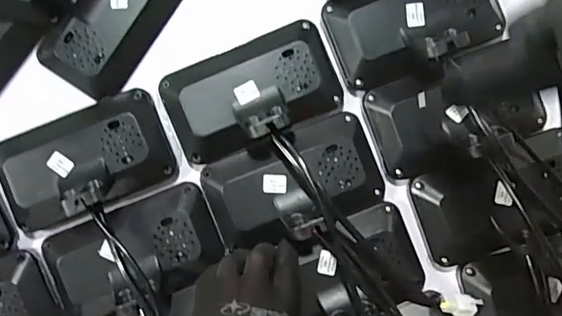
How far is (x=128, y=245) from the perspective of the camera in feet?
1.270

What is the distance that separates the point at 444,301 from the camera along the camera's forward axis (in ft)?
1.347

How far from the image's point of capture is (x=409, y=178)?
43.5 centimetres

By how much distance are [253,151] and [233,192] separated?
0.044m

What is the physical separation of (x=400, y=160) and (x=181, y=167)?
0.682 ft

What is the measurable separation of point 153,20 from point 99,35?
53mm

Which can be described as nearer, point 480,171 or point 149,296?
point 149,296

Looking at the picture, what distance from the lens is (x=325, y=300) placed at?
0.402 m

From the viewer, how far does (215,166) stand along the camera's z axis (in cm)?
41.6

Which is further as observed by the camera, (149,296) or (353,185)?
(353,185)

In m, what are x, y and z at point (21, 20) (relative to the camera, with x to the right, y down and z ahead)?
(-0.247, -0.131, 0.410)

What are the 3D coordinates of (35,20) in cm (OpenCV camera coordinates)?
(-23.5, -13.1, 41.1)

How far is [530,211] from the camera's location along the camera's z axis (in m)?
0.395

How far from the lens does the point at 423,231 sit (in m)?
0.431

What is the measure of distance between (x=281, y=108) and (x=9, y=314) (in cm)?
31.0

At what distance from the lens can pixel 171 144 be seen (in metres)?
0.423

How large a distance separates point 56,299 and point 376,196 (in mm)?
319

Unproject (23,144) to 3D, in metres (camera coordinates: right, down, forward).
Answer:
(-0.249, -0.013, 0.412)

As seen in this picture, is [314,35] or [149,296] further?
[314,35]

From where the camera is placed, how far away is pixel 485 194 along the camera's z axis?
416 millimetres

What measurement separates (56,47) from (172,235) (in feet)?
0.677
